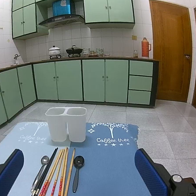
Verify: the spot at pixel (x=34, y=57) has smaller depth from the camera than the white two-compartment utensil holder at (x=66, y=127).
no
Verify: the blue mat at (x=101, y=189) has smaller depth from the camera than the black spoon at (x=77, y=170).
yes
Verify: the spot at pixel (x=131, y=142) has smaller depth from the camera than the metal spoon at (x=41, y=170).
no
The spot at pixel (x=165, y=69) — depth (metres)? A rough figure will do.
2.38 metres
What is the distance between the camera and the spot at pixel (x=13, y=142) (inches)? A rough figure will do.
19 inches
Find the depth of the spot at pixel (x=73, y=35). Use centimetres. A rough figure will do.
245 centimetres
